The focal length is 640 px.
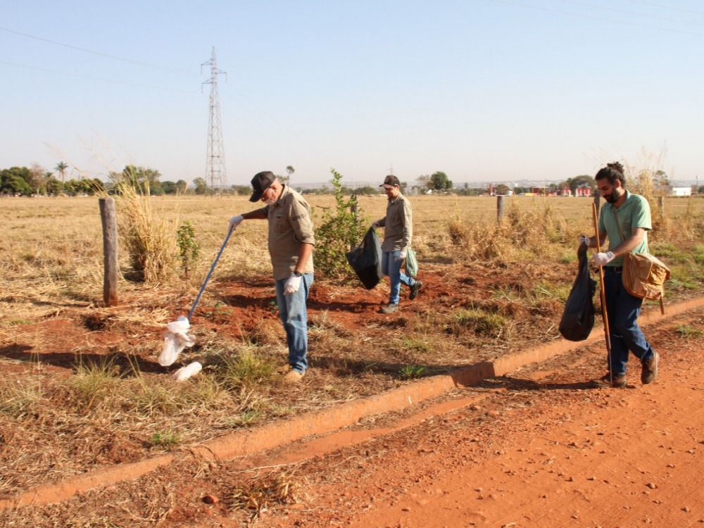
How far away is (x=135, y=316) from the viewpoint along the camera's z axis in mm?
7273

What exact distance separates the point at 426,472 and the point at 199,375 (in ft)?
7.55

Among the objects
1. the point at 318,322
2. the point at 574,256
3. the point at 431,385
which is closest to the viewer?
the point at 431,385

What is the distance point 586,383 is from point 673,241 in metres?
11.8

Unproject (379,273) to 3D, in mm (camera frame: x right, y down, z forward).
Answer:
(355, 125, 8367)

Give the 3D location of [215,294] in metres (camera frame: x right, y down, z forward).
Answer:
(-1.86, 0.42, 8.66)

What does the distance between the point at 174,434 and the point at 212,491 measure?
719mm

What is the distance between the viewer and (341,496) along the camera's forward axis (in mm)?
3670

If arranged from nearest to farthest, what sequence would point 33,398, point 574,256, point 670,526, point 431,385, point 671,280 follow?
point 670,526 → point 33,398 → point 431,385 → point 671,280 → point 574,256

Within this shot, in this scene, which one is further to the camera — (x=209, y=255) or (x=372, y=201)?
(x=372, y=201)

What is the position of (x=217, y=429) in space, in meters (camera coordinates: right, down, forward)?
(-0.94, 1.17, 4.49)

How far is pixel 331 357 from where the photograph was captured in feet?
20.2

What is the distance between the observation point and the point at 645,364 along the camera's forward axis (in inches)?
214

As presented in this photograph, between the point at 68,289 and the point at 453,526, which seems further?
the point at 68,289

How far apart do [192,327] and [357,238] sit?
3.70 meters

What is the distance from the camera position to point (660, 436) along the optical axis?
4.45 metres

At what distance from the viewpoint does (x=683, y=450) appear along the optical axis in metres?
4.23

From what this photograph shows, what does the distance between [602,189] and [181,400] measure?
379cm

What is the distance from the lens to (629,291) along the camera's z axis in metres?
5.13

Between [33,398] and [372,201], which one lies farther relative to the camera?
[372,201]

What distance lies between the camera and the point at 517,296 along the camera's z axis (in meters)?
9.02

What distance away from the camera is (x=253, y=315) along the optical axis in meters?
7.66

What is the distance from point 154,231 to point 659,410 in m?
6.63
